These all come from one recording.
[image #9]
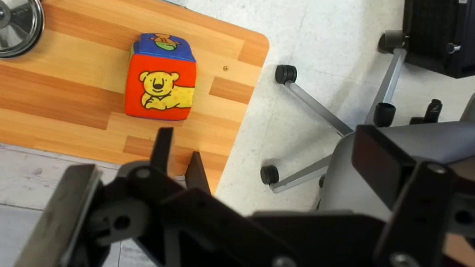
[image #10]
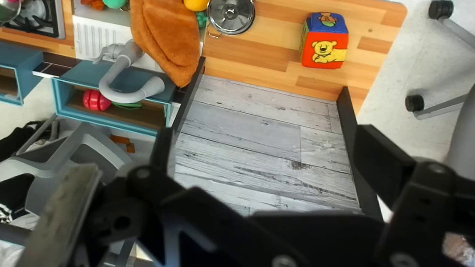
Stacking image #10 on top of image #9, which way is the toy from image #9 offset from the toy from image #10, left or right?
left
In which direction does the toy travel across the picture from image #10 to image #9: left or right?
left
